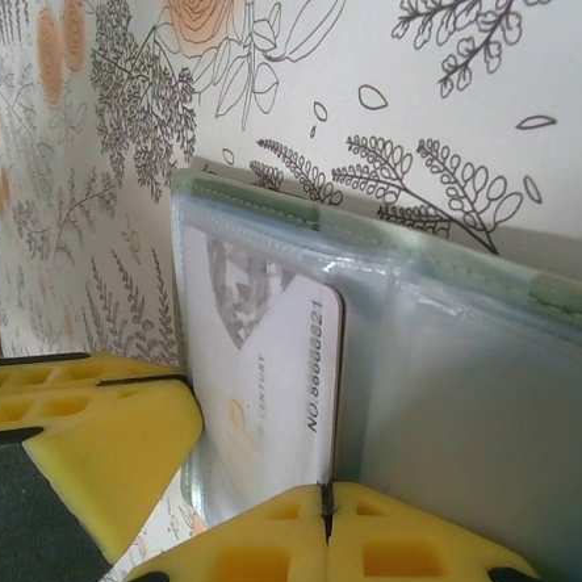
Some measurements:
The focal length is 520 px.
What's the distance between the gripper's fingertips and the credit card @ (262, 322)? 4.2 centimetres in a straight line.
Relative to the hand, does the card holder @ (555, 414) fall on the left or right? Right, I think.
